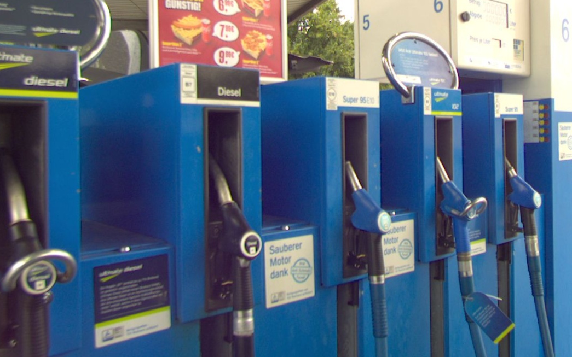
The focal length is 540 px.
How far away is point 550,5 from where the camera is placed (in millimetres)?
2123

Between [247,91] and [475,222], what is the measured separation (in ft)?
32.0

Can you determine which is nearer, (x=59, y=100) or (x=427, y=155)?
(x=59, y=100)

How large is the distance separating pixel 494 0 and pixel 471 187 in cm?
1684

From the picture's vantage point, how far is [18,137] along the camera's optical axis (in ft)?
4.97

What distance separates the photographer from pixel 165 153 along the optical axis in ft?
6.62

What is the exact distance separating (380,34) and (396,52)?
1.16 ft

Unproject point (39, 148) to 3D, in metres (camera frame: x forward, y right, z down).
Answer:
(1.41, -0.61, -0.07)

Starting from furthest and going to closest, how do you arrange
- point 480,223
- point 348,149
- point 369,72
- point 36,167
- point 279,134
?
1. point 480,223
2. point 348,149
3. point 369,72
4. point 279,134
5. point 36,167

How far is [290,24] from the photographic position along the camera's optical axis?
67.2 inches

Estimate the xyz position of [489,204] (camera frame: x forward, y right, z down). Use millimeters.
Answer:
(12681, 4870, 606)

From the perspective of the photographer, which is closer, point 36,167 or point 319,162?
point 36,167

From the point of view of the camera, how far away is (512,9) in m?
2.09

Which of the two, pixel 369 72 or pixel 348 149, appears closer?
pixel 369 72

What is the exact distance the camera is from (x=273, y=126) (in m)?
1.57

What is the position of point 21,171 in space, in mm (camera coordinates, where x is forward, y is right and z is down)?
(1510, -701, -19)

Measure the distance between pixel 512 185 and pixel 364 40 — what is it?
1887cm

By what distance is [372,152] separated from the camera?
1.94 m

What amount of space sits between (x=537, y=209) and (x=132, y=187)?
36.7 feet

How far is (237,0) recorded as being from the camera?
1.39 meters

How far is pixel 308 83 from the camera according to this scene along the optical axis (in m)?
1.69

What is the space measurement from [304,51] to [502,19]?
0.88 meters

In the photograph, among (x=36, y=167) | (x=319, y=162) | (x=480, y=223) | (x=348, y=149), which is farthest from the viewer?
(x=480, y=223)
